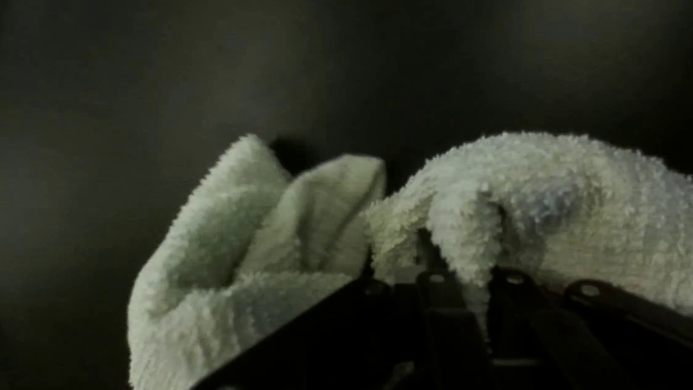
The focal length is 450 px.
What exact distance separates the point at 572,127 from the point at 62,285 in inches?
11.04

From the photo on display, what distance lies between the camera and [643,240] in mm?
121

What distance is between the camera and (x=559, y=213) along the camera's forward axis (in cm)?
12.7

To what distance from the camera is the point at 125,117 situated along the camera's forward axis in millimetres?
234

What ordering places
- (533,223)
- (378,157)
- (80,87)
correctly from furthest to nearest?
(80,87)
(378,157)
(533,223)

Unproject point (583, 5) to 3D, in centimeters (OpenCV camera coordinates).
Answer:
(8.0, -6.4, 15.1)

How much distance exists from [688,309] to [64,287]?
0.298m

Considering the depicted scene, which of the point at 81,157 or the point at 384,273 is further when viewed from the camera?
the point at 81,157

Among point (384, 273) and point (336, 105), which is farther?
point (336, 105)

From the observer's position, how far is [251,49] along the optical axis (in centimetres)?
20.1

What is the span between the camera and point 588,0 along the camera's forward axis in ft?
0.493

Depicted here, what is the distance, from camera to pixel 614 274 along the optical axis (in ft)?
0.419

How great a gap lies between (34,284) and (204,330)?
8.61 inches

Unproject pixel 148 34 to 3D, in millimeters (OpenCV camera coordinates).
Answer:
(-94, -76, 221)

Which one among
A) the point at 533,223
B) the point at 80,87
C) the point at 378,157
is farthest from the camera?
the point at 80,87

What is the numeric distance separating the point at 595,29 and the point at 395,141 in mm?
80

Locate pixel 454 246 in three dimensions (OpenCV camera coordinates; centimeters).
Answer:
(3.1, 1.5, 13.1)

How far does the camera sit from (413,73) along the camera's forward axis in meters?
0.175

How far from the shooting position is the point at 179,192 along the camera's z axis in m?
0.229

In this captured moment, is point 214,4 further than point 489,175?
Yes

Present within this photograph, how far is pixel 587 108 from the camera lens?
0.508ft

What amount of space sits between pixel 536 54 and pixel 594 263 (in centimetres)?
7.5

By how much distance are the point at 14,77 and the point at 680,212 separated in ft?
1.039
